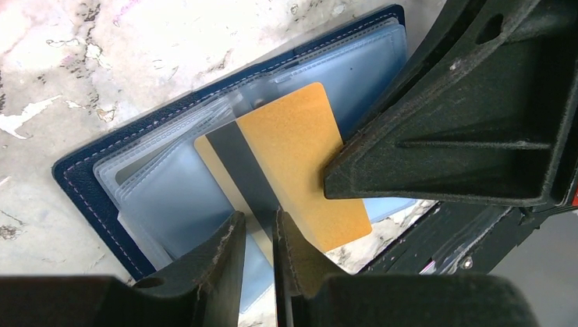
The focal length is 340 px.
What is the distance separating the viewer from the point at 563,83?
106mm

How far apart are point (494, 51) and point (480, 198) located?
0.175 ft

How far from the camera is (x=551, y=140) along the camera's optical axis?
4.48 inches

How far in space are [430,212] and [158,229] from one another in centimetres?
18.9

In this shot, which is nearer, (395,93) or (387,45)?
(395,93)

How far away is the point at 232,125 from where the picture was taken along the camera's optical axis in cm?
13.0

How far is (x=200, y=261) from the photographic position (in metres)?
0.087

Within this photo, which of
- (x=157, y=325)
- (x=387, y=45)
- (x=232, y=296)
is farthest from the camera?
(x=387, y=45)

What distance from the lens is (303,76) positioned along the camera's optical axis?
144 millimetres

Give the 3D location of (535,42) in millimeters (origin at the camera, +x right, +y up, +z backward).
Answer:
(77, 38, -109)

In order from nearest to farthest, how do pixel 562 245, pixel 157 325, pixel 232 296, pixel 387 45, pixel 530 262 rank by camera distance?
pixel 157 325, pixel 232 296, pixel 387 45, pixel 530 262, pixel 562 245

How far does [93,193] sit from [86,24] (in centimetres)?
5.7

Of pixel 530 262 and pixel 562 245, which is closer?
pixel 530 262

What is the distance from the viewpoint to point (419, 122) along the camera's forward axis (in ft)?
0.410

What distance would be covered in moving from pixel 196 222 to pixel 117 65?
66 mm

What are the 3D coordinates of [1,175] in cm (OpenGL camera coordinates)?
(-9.5, -0.4, -10.6)

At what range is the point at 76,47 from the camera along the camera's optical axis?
0.107m

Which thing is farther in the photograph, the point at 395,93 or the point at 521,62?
the point at 395,93

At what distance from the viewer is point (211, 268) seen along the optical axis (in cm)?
8.1

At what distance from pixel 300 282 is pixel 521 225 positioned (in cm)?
32.7

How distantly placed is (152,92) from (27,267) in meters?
0.079

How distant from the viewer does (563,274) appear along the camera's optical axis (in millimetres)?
427

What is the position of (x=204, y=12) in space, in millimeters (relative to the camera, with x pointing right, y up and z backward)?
(-31, 55, -124)
